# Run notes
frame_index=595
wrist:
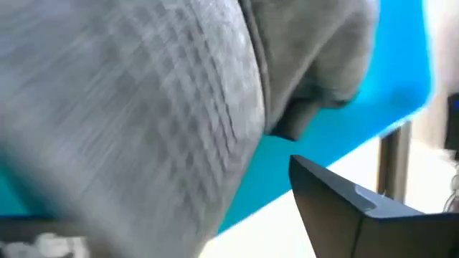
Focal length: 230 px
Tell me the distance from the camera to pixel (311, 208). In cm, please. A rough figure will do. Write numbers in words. Eight centimetres
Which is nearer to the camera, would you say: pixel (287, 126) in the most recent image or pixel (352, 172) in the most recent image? Pixel (287, 126) in the most recent image
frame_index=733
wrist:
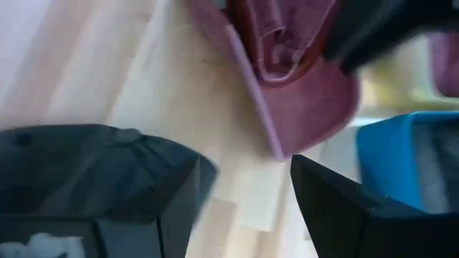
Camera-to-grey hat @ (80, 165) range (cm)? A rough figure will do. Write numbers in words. Fifteen centimetres
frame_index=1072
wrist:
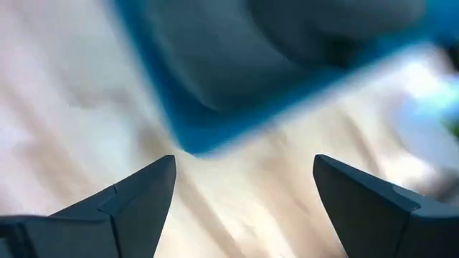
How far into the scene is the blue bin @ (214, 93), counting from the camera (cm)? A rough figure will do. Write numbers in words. Twenty-two centimetres
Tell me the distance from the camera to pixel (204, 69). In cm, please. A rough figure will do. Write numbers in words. Twenty-two centimetres
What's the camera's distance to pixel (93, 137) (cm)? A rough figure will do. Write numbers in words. Twenty centimetres
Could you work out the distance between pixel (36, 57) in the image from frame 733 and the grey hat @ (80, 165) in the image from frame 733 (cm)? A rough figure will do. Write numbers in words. Ten centimetres
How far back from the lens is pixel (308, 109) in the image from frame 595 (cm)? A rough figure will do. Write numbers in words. Fourteen centimetres
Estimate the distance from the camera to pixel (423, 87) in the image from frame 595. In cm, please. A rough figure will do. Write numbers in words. Fifteen centimetres
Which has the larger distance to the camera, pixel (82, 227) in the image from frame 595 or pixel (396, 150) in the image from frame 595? Pixel (396, 150) in the image from frame 595
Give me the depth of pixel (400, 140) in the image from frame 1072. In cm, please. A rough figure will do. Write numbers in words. Twenty-six centimetres
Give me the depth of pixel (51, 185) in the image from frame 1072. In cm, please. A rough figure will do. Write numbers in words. Twenty centimetres
